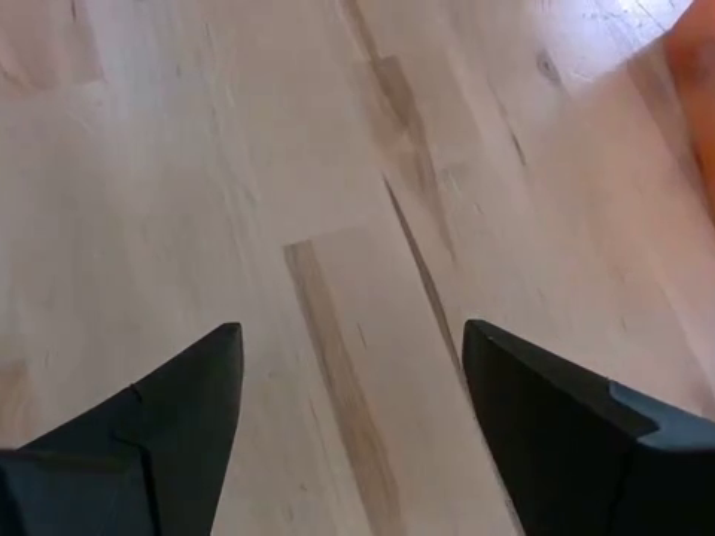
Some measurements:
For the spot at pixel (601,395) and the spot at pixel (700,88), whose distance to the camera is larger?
The spot at pixel (700,88).
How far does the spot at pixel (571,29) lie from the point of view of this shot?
Approximately 8.4 inches.
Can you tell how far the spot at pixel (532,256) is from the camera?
Approximately 7.1 inches.
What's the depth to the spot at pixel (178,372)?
Approximately 3.1 inches.
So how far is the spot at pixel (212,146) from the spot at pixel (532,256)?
Approximately 4.8 inches.
